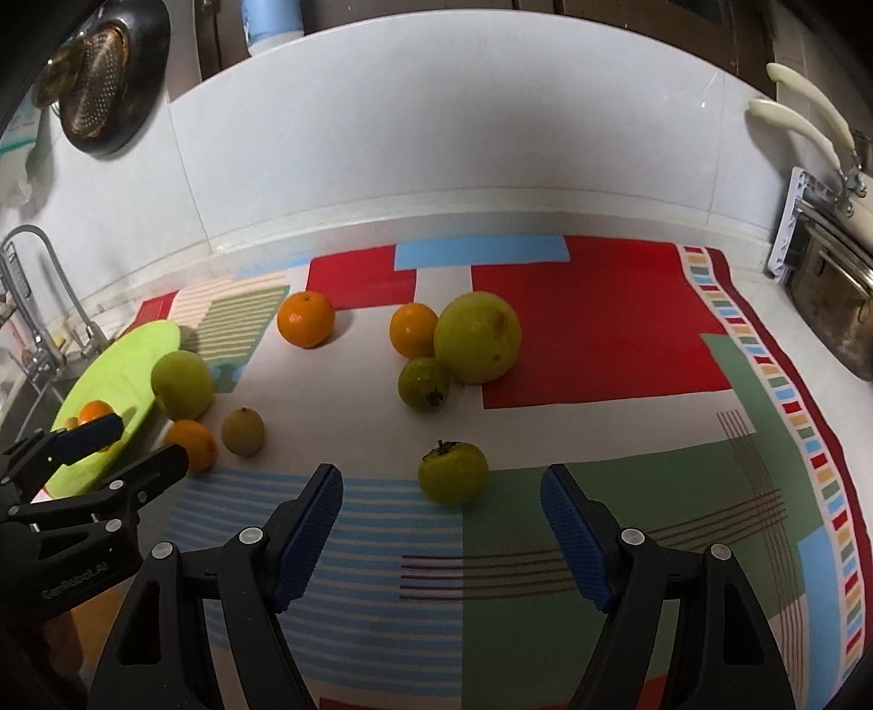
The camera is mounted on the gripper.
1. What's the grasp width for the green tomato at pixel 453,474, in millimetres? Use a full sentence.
The real width of the green tomato at pixel 453,474 is roughly 28 millimetres.
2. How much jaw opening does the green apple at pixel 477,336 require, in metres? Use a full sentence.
To fit around the green apple at pixel 477,336, the fingers should spread 0.045 metres.
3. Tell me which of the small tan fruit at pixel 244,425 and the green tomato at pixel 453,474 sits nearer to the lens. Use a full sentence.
Comparing how far the small tan fruit at pixel 244,425 and the green tomato at pixel 453,474 are from the camera, the nearer is the green tomato.
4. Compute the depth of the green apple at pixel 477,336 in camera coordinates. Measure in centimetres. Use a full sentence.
The green apple at pixel 477,336 is at a depth of 16.3 centimetres.
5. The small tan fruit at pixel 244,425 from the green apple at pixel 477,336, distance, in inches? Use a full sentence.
The distance from the small tan fruit at pixel 244,425 to the green apple at pixel 477,336 is 5.2 inches.
